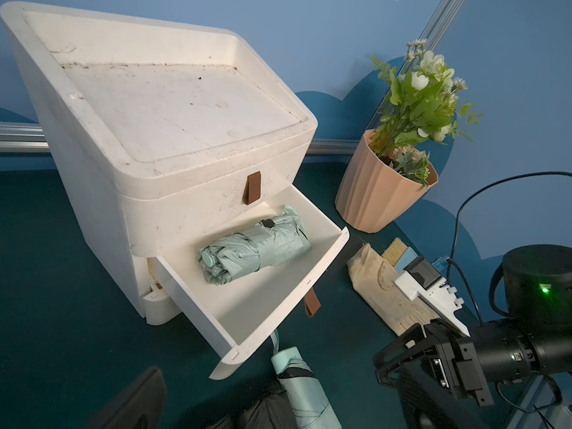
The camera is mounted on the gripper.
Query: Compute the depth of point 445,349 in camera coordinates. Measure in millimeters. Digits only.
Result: 244
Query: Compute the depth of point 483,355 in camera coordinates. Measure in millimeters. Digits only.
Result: 244
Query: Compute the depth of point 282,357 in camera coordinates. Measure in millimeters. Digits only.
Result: 337
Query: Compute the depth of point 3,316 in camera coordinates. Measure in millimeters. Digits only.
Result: 279
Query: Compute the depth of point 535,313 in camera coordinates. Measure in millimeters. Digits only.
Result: 232
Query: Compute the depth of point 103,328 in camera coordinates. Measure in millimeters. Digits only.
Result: 306
